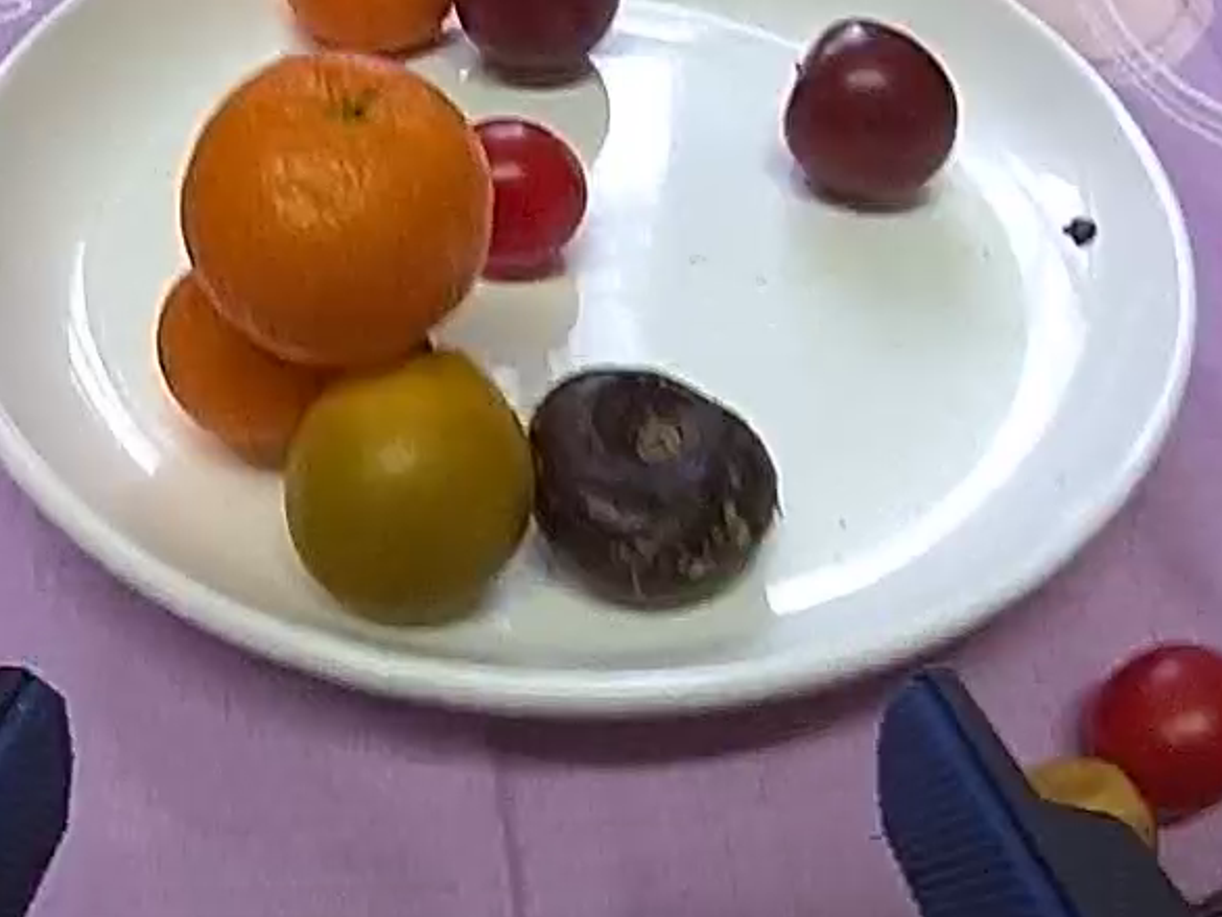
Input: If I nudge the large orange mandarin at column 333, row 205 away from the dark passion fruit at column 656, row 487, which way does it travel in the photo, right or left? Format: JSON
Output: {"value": "left"}
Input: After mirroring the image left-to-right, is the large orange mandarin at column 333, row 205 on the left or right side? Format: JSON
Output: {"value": "right"}
